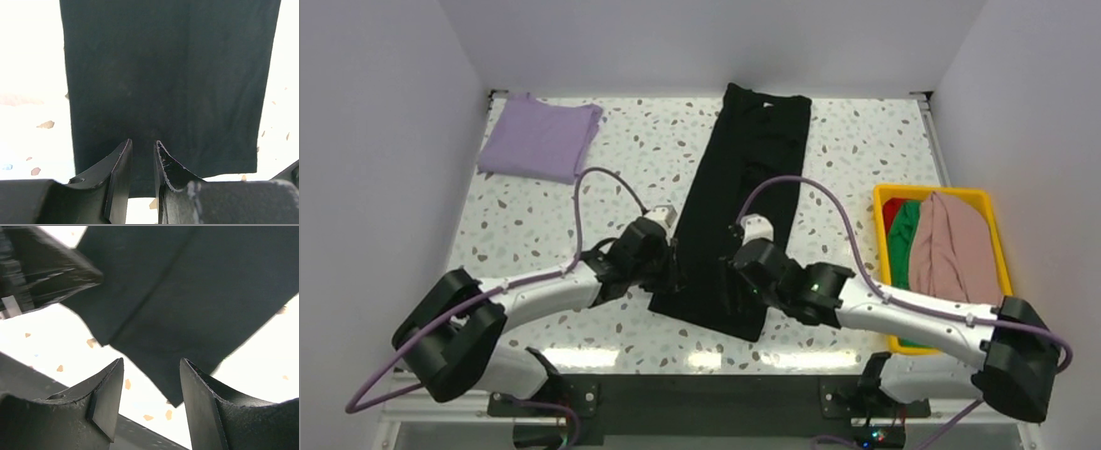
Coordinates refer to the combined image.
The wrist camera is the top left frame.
<question>How far sideways must you move the gripper to be aligned with the flat black cloth @ (168, 70) (cm)? Answer in JSON. Use signs: + is right.</question>
<answer>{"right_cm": 2.4}</answer>
<question>How far ahead, along the approach direction, is the flat black cloth @ (168, 70) from the gripper fingers (cm)? Answer in JSON.</question>
<answer>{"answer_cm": 6.9}</answer>
